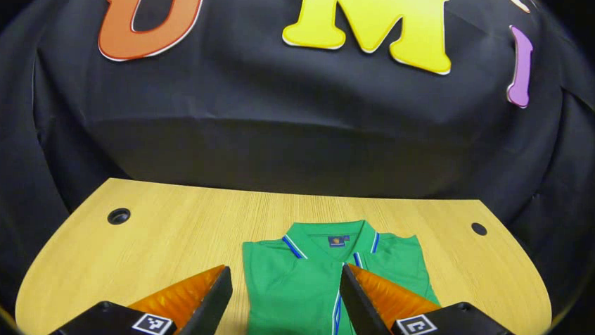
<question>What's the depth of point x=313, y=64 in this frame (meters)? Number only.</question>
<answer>0.363</answer>
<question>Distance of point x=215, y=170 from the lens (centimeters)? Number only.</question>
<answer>45.7</answer>
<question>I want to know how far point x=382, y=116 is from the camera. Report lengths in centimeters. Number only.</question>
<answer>40.0</answer>
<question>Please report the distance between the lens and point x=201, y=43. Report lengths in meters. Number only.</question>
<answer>0.337</answer>
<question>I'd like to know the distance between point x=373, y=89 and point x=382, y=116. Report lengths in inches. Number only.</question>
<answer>2.4</answer>
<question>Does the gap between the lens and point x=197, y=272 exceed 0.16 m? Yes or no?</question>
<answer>yes</answer>
